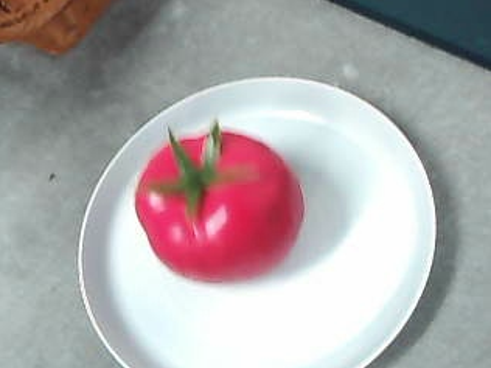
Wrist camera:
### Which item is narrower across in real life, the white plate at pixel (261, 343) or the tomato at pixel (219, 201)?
the tomato

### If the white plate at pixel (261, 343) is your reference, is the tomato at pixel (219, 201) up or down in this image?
up

